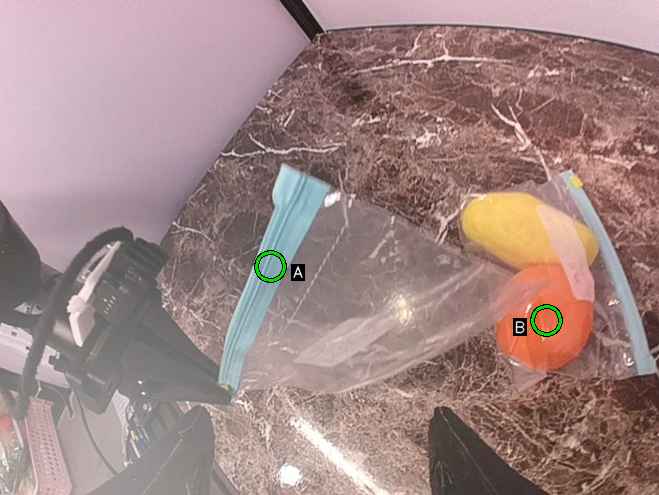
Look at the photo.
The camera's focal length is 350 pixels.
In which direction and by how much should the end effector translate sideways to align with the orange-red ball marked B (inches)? Right 5.6 in.
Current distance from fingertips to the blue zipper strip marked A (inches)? 2.6 in.
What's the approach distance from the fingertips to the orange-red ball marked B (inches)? 3.5 in.
